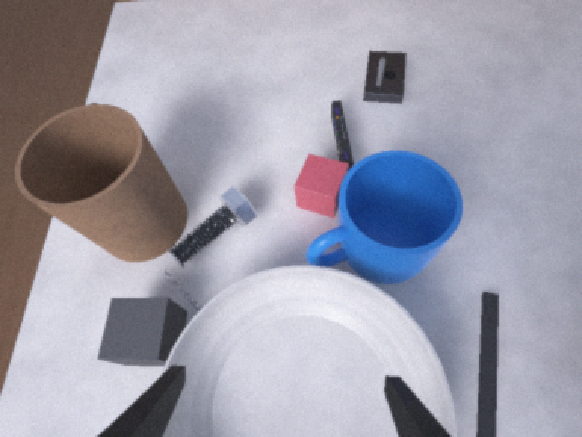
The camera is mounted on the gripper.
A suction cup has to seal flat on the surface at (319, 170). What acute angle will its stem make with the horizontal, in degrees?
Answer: 90°
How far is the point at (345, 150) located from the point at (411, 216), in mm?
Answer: 78 mm
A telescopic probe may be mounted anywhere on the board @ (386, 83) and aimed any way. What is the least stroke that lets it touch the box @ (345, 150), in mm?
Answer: 30 mm
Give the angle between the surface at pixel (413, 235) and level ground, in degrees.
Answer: 1°
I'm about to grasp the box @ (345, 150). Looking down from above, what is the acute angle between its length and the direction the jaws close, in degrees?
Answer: 82°
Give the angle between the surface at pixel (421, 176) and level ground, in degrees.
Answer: 89°
